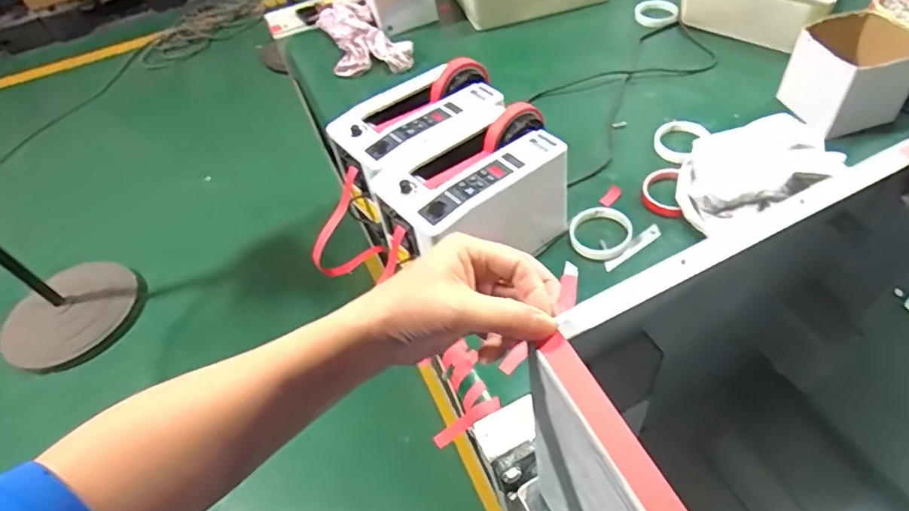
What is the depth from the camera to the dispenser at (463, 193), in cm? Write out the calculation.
Edge pixels: (369, 183), (566, 181)
Real size across the view ≈ 25.8 cm
Size in pixels = √((566 - 369)² + (183 - 181)²) = 197 px
Focal length ≈ 540 px
Distance = focal length × real size / size in pixels = 540 × 25.8 / 197 = 70.7 cm
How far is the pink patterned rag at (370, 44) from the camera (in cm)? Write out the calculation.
Edge pixels: (319, 12), (412, 67)
Real size across the view ≈ 22.1 cm
Size in pixels = √((412 - 319)² + (67 - 12)²) = 108 px
Distance = focal length × real size / size in pixels = 540 × 22.1 / 108 = 110.5 cm
